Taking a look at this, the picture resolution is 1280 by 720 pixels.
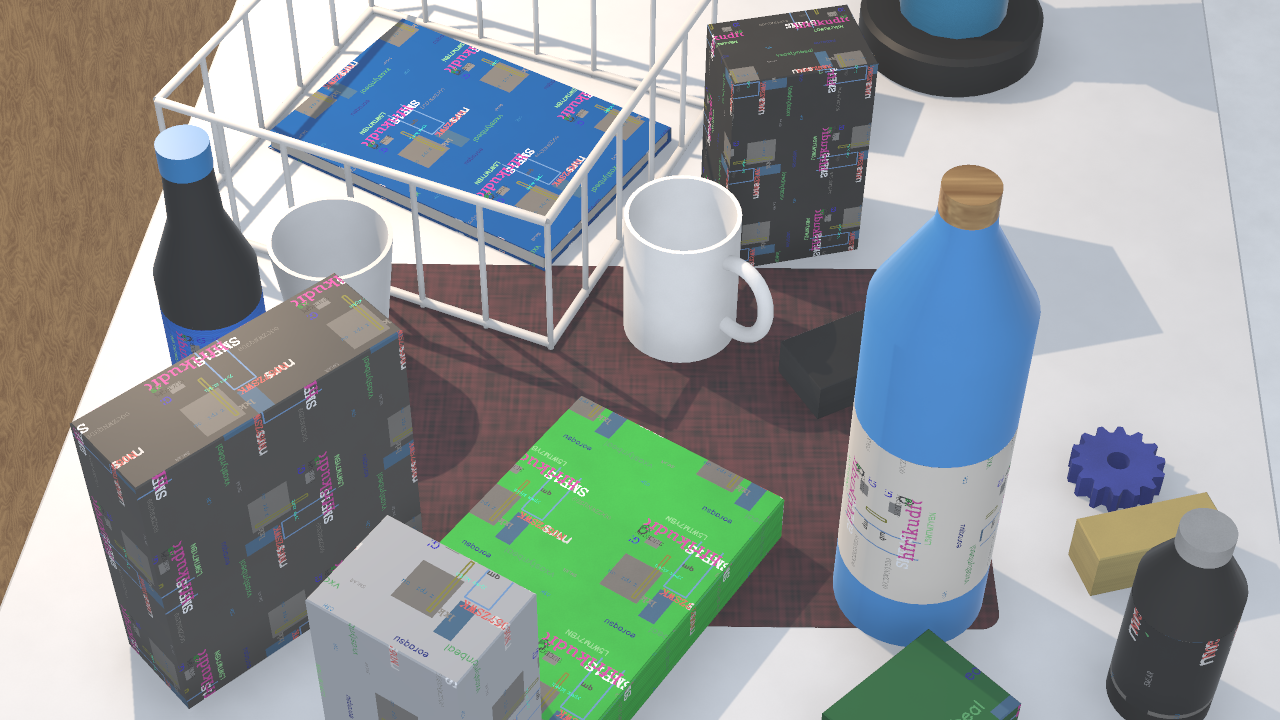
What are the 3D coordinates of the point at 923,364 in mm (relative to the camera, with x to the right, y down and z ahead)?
(141, 2, 1052)

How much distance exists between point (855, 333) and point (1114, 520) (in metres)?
0.21

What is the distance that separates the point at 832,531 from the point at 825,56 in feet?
0.99

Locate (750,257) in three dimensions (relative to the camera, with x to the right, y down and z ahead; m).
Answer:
(0.074, -0.069, 1.425)

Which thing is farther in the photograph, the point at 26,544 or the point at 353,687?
the point at 26,544

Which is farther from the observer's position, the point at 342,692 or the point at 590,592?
the point at 590,592

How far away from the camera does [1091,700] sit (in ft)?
3.90

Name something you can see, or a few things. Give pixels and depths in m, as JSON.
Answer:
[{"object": "box", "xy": [790, 129], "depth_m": 1.352}, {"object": "gear", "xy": [1116, 469], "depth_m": 1.286}]

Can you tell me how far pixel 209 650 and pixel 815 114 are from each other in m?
0.51

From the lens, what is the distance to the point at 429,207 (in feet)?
4.78

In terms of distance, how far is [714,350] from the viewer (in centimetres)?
137.1

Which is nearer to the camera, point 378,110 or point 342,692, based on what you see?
point 342,692

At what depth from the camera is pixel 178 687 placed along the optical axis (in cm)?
117.1

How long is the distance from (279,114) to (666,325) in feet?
1.21

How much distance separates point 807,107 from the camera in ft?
4.41

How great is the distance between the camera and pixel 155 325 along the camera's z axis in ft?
4.56

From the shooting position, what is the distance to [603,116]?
1522mm

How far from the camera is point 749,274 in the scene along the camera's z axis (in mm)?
1309
